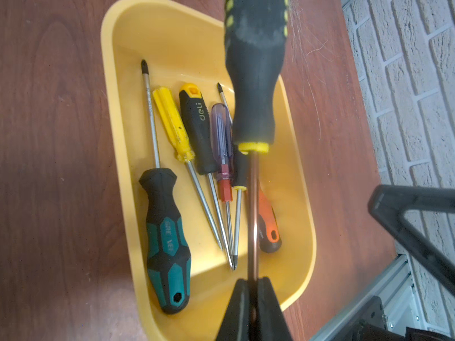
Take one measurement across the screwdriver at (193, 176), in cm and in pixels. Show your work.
True span ≈ 15.8 cm
Opposite edges: (159, 88), (221, 248)
Apparent span = √((221 − 159)² + (248 − 88)²) = 172 px
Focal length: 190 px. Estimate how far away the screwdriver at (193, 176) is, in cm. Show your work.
Distance = focal length × true span / apparent span = 190 × 15.8 / 172 = 17.5 cm
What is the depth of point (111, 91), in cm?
11.5
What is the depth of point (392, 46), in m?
0.511
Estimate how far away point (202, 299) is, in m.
0.175
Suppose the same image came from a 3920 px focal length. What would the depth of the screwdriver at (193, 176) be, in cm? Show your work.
Distance = focal length × true span / apparent span = 3920 × 15.8 / 172 = 360.1 cm
